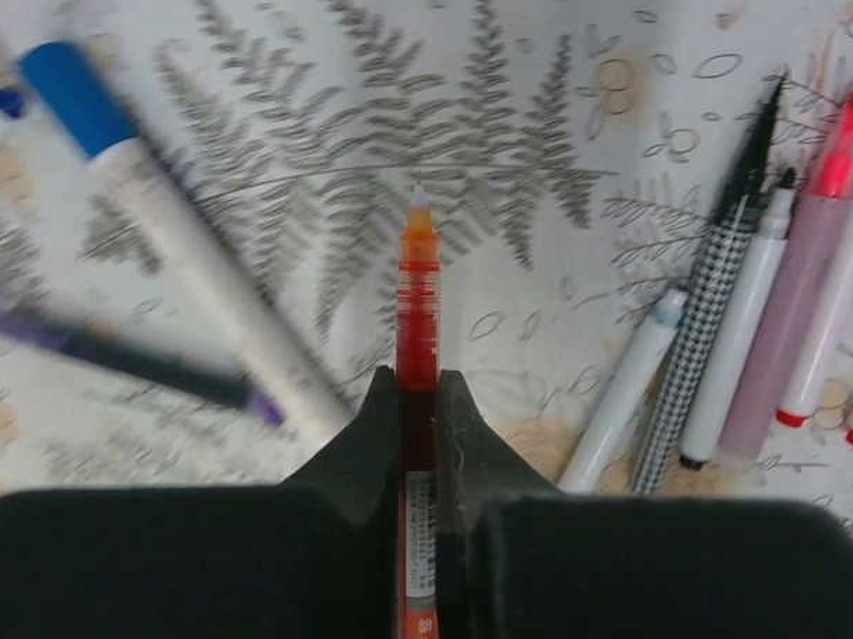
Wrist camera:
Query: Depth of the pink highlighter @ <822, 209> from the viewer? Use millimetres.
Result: 146 mm
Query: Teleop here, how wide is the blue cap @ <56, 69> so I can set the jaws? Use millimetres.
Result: 15 mm
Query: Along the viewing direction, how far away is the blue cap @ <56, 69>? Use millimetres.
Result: 160 mm
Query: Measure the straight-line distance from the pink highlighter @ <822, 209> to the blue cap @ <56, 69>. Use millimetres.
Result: 200 mm
